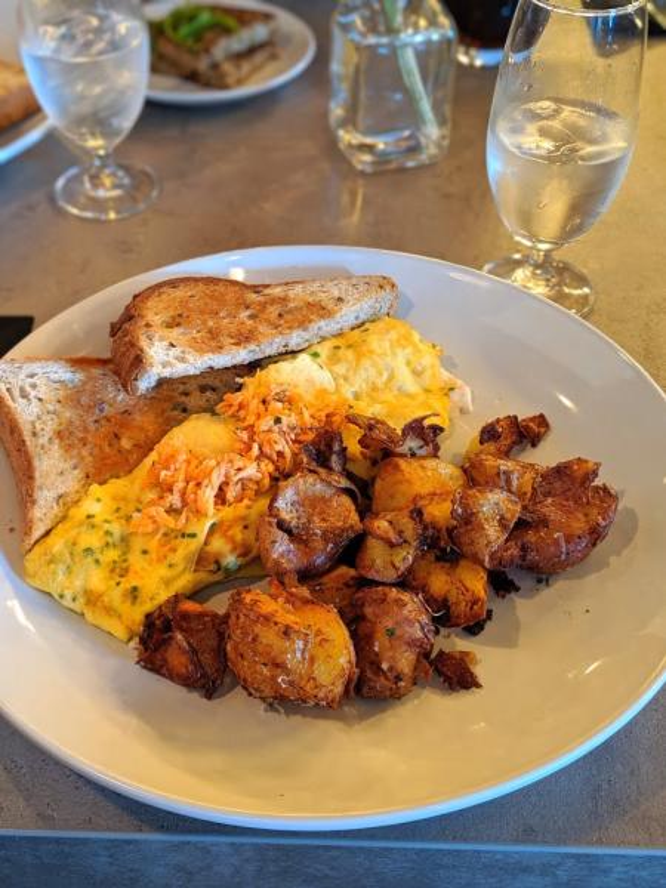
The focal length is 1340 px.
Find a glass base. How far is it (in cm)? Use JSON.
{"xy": [546, 280], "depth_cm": 69.0}
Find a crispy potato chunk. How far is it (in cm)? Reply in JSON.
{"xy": [289, 647], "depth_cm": 47.7}
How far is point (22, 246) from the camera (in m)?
0.741
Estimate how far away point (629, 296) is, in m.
0.693
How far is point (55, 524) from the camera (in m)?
0.547
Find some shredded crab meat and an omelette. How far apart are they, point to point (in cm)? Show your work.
Shredded crab meat: pixel (237, 468), depth: about 54.1 cm
Omelette: pixel (224, 536), depth: about 53.2 cm
Difference in the image plane: about 2.7 cm
Depth difference = 54.1 - 53.2 = 0.9 cm
Total distance = sqrt(difference in the image plane^2 + depth difference^2) = sqrt(2.7^2 + 0.9^2) = 2.8 cm
